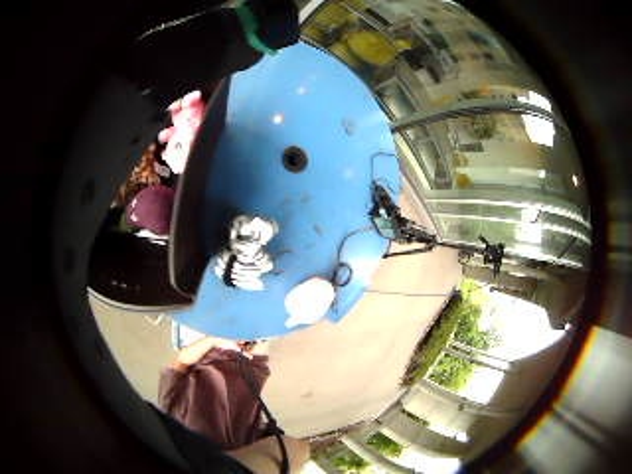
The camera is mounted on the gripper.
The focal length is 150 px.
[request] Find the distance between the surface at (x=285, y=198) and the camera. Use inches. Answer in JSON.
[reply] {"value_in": 14.5}
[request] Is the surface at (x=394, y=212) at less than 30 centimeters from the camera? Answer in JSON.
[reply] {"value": false}
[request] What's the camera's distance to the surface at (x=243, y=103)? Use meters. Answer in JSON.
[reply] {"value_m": 0.271}
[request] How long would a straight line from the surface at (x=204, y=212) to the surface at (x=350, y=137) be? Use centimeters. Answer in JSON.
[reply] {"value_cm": 48.4}
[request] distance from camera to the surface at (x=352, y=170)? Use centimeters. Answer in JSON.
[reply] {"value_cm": 47.4}
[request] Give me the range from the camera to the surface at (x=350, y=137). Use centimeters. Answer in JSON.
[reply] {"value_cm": 45.2}
